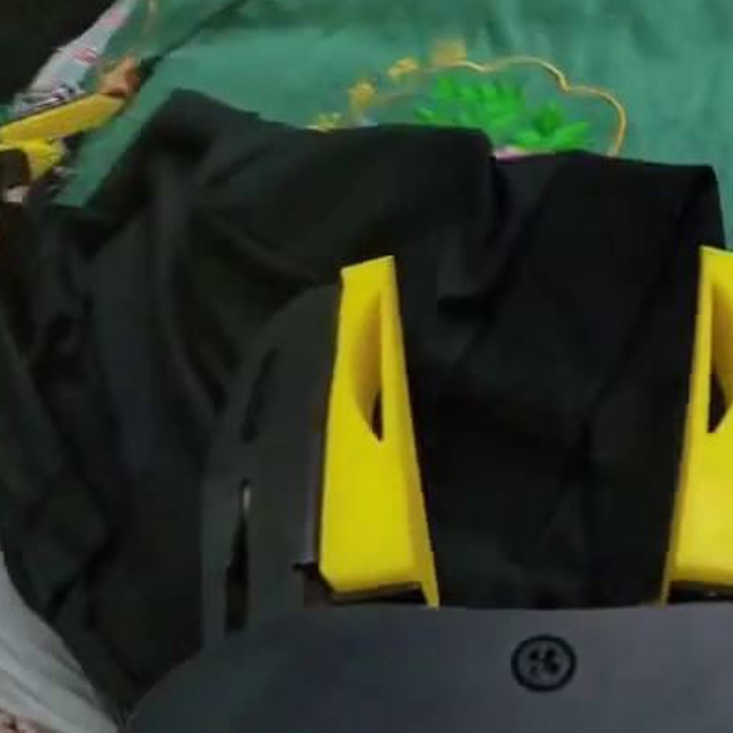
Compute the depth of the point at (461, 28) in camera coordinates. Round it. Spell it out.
Thirty-three centimetres

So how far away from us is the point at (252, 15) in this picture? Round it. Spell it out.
Fifty-four centimetres

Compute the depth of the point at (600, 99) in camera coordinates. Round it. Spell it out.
Twenty-five centimetres

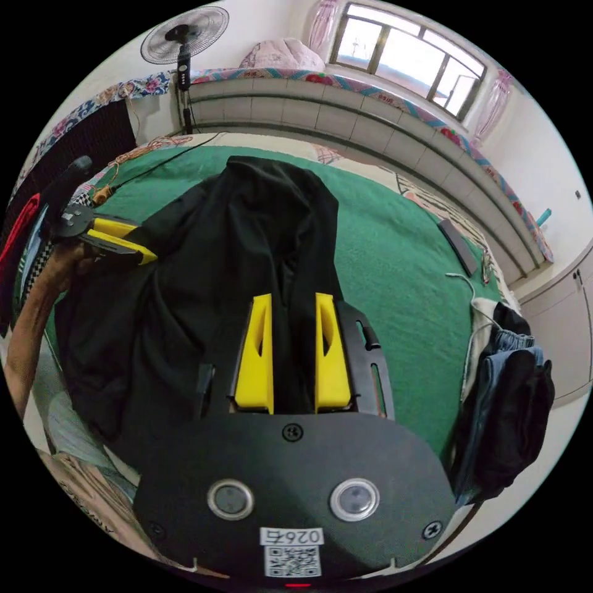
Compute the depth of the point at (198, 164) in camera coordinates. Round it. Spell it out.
Thirty-six centimetres

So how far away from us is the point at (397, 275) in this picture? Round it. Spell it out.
Twenty-nine centimetres

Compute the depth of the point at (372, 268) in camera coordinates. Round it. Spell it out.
Twenty-eight centimetres

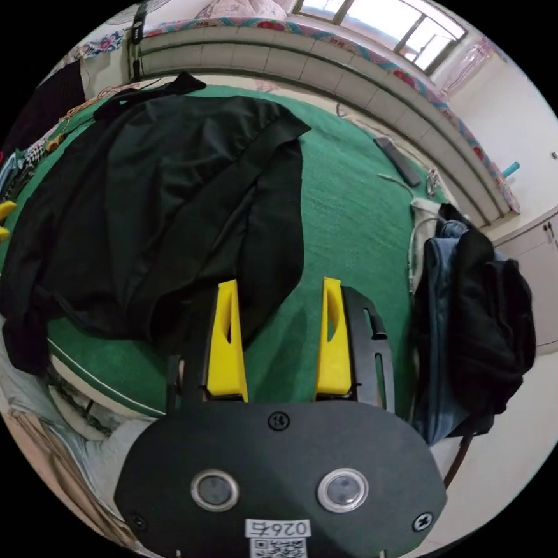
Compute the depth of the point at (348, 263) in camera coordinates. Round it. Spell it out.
Twenty-four centimetres

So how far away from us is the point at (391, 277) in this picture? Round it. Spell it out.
Twenty-six centimetres

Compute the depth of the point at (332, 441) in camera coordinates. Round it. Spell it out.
Four centimetres

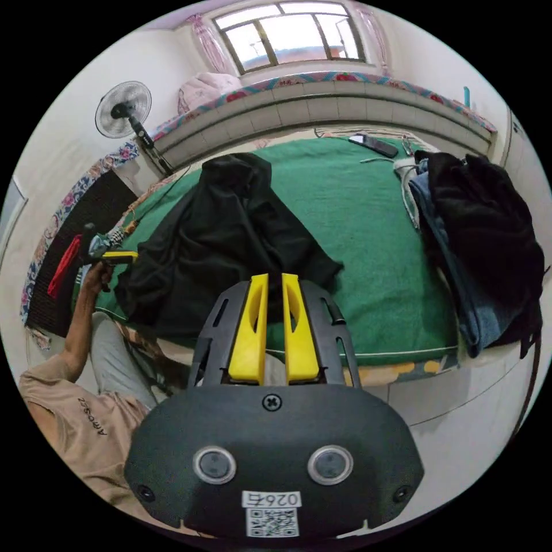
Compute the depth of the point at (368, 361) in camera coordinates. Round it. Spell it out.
Twenty centimetres

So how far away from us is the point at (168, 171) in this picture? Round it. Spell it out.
One hundred eight centimetres

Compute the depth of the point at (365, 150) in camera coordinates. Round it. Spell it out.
Forty centimetres

